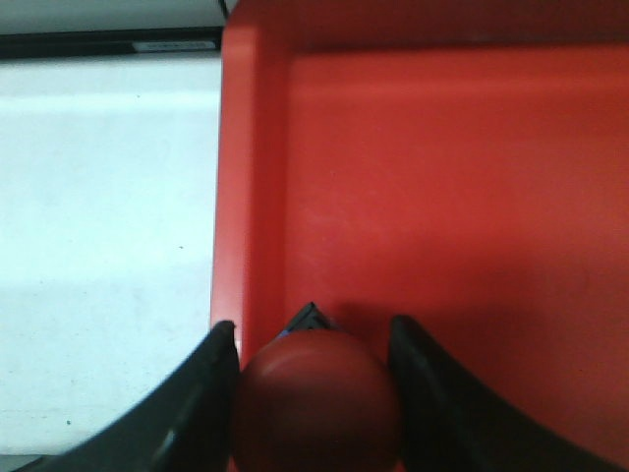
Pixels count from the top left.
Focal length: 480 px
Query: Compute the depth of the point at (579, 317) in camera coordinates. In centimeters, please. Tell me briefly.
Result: Roughly 19.3 cm from the viewpoint.
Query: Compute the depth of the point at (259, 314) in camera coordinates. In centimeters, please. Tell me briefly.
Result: Roughly 17.9 cm from the viewpoint.
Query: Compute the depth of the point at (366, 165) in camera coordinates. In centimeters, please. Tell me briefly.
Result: Roughly 21.1 cm from the viewpoint.
